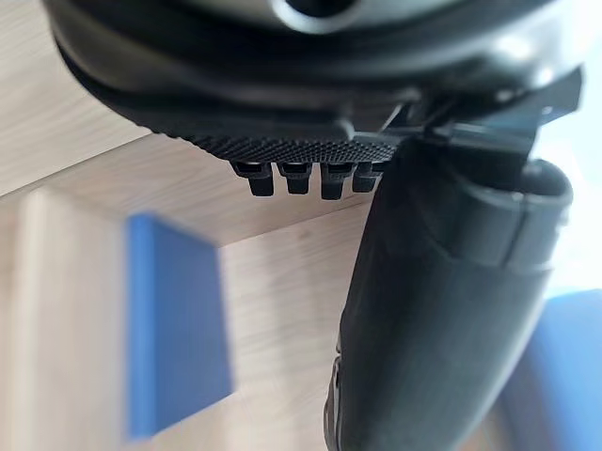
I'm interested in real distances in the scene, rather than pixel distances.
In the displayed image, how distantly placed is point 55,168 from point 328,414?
0.349m

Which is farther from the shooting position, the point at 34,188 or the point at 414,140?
the point at 34,188

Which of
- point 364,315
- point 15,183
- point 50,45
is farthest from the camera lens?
point 15,183

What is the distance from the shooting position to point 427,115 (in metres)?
0.048

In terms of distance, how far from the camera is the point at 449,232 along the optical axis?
4.9 centimetres

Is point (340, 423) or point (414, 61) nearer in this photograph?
point (414, 61)

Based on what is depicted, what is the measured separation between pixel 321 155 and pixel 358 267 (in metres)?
0.035

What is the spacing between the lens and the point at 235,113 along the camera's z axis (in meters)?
0.048

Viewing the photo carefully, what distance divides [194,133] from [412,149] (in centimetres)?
4.3

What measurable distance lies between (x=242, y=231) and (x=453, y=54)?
50.7cm

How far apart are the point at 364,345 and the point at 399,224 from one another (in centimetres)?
2.9

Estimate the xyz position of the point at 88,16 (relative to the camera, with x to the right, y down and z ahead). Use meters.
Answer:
(-0.031, -0.031, 0.038)

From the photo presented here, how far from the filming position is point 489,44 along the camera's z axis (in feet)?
0.127

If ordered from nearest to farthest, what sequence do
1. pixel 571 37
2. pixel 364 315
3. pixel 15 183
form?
pixel 571 37 → pixel 364 315 → pixel 15 183

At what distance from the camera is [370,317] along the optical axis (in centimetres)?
6.1

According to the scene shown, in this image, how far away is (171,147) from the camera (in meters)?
0.290

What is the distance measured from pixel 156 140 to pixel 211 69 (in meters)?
0.283

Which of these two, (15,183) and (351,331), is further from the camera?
(15,183)

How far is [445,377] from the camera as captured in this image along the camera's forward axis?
0.057 meters

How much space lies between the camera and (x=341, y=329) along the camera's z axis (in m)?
0.073

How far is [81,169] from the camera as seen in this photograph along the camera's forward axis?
0.290m

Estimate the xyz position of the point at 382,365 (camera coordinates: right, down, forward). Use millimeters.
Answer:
(15, 27, 61)

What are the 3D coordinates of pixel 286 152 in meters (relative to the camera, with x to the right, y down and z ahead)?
(-0.008, -0.025, 0.079)
